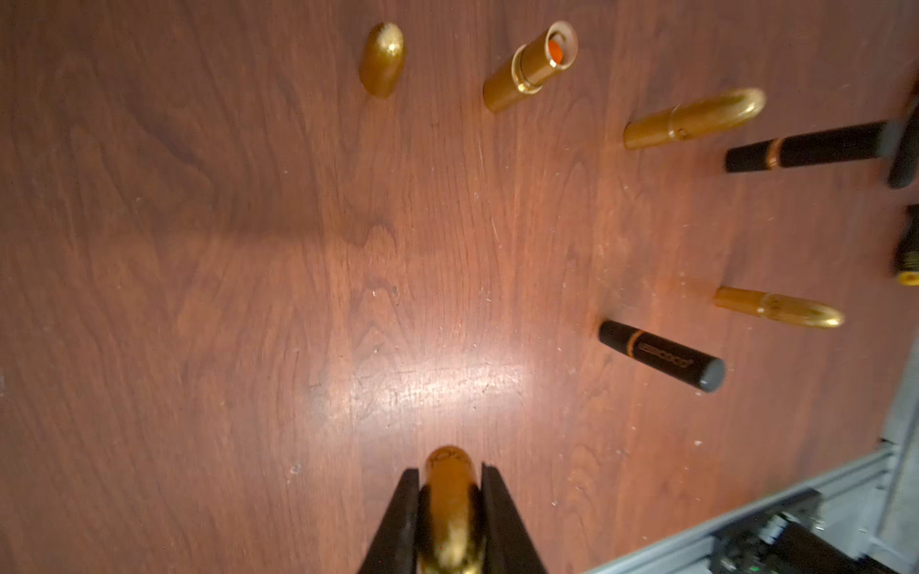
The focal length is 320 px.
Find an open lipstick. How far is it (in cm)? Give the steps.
Location: (529, 67)
Opposite edges: (485, 104), (575, 32)
Apparent size = sqrt((575 - 485)^2 + (104 - 32)^2) = 115 px
Actual size ≈ 5.5 cm
Depth = focal length * actual size / apparent size = 320 * 5.5 / 115 = 15.3 cm
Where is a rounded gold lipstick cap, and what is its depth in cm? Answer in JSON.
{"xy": [450, 496], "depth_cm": 7.5}
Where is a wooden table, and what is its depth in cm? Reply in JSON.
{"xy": [249, 298], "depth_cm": 16.9}
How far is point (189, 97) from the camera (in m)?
0.145
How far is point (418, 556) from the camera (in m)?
0.068
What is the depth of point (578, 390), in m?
0.262
